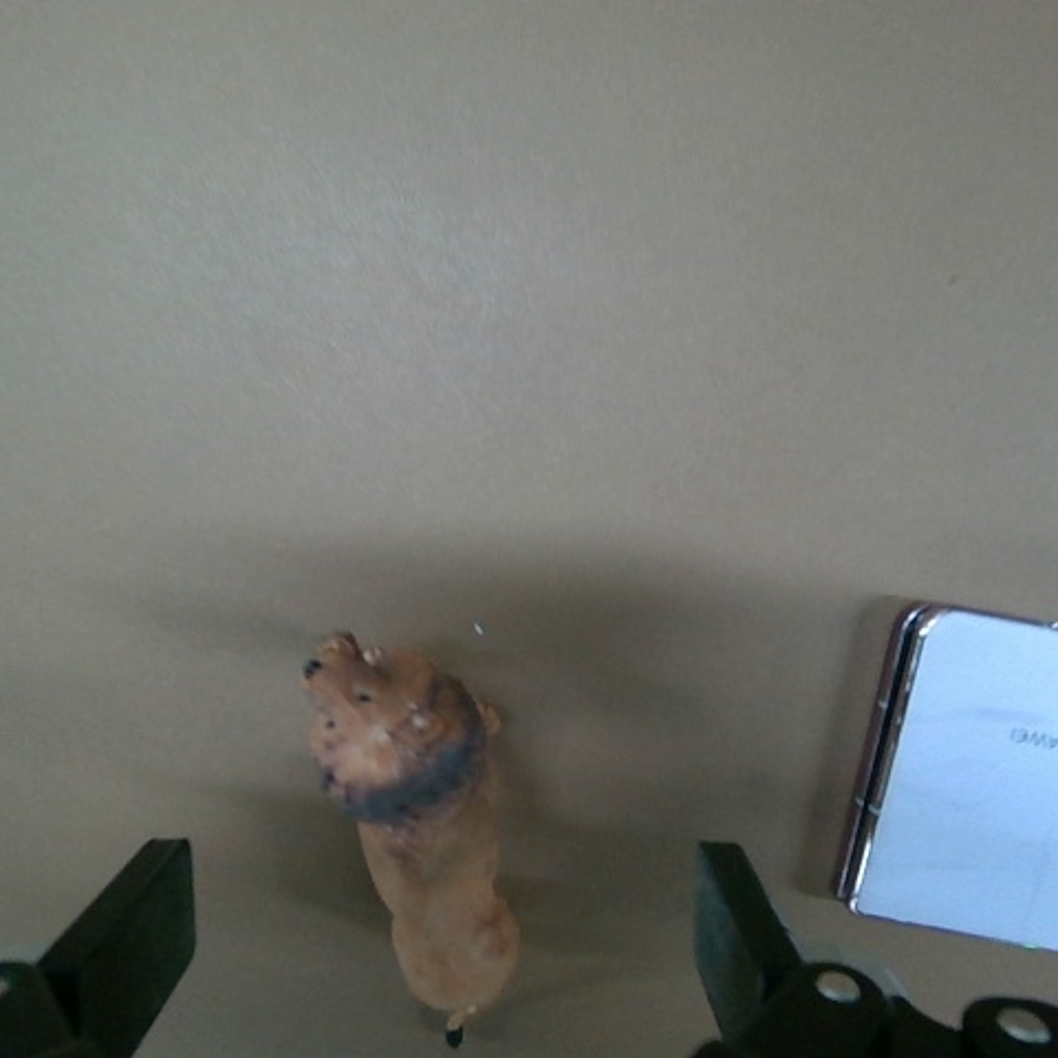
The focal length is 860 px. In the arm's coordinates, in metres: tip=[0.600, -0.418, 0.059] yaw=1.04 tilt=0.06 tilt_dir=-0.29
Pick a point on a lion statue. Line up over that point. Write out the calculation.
Lion statue: pixel (417, 827)
Spot straight below the gripper: (449, 834)
Error right in the picture ≈ -0.006 m
Error up in the picture ≈ 0.004 m
Picture right, in the arm's axes = (cos(yaw), sin(yaw)) = (cos(1.04), sin(1.04)) = (0.506, 0.862)
Picture up, in the arm's axes = (-sin(yaw), cos(yaw)) = (-0.862, 0.506)
Move = error right × picture right + error up × picture up = -0.006 × (0.506, 0.862) + 0.004 × (-0.862, 0.506) = (-0.006, -0.003) m
New position = tip + move = (0.600, -0.418) + (-0.006, -0.003) = (0.594, -0.421) m
Distance to move = √((-0.006)² + (-0.003)²) = 0.007 m
Lined up to begin with (within 0.02 m)? 0.007 < 0.02, so yes
